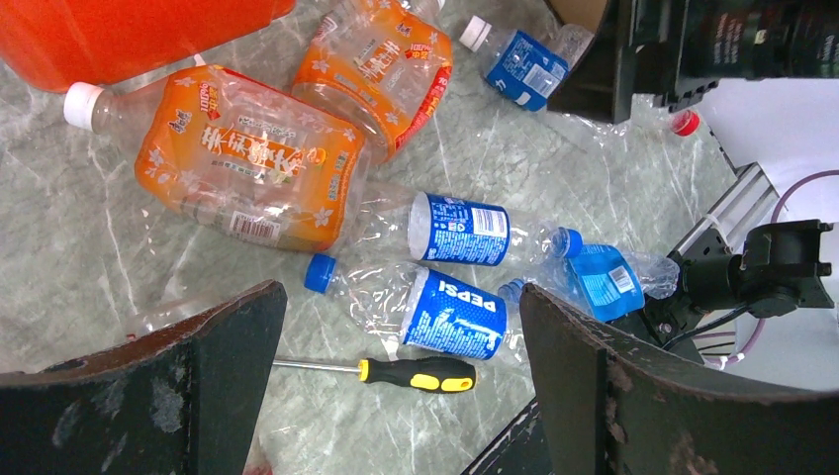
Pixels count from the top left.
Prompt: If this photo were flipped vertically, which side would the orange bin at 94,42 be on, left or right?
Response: Left.

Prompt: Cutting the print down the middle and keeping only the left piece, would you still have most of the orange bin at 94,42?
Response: Yes.

